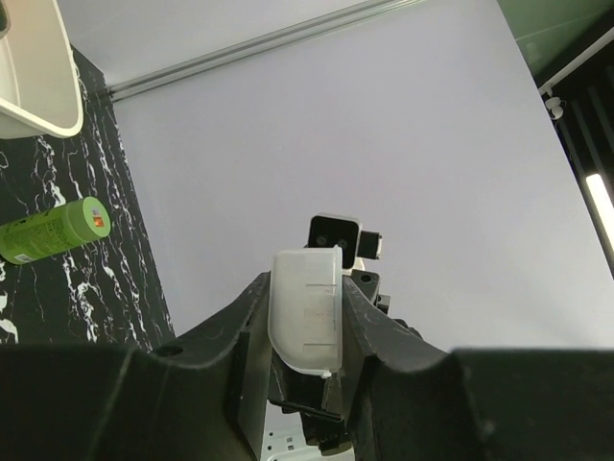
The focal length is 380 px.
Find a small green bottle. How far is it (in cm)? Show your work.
Pixel: (78, 223)
Endpoints: (46, 211), (59, 251)
Apparent size = √((59 - 46)² + (251 - 211)²) = 42 px
Actual size ≈ 4.6 cm
Depth = focal length × actual size / apparent size = 380 × 4.6 / 42 = 41.6 cm
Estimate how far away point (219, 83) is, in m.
0.894
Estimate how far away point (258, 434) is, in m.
0.097
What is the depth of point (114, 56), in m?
0.802
